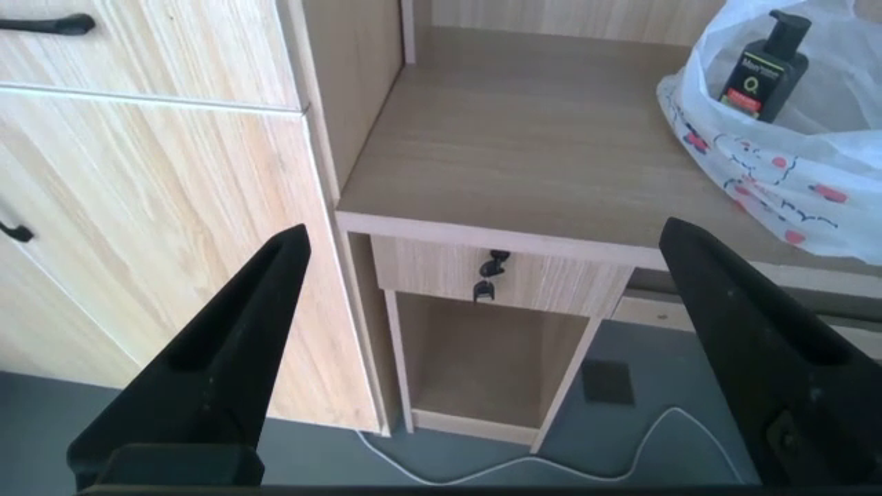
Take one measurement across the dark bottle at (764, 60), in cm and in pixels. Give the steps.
True size: about 6.5 cm
Opposite edges: (744, 50), (798, 78)
Size in pixels = sqrt((798 - 744)^2 + (78 - 50)^2) = 61 px
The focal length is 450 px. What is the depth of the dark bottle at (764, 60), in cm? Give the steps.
Depth = focal length * true size / size in pixels = 450 * 6.5 / 61 = 48.0 cm
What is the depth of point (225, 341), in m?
0.090
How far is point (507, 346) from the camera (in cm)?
102.4
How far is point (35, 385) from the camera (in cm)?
109.9
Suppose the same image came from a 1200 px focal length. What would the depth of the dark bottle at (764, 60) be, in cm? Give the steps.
Depth = focal length * true size / size in pixels = 1200 * 6.5 / 61 = 127.9 cm
